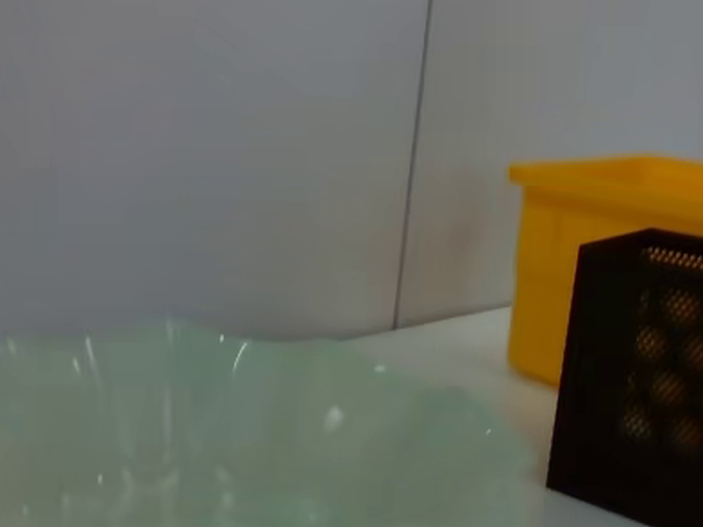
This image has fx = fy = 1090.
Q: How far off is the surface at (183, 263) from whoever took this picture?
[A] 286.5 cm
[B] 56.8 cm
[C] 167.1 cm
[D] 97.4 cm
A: B
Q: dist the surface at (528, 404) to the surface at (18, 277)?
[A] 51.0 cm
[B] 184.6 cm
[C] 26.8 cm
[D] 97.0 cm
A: C
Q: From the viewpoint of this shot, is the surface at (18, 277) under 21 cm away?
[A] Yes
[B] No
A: B
